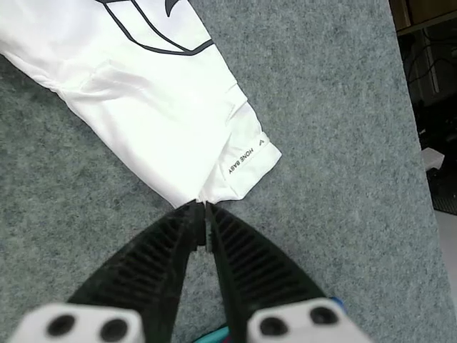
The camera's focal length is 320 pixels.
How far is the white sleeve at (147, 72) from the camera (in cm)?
26.4
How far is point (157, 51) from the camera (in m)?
0.268
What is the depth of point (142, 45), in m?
0.263
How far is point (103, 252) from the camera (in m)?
0.269
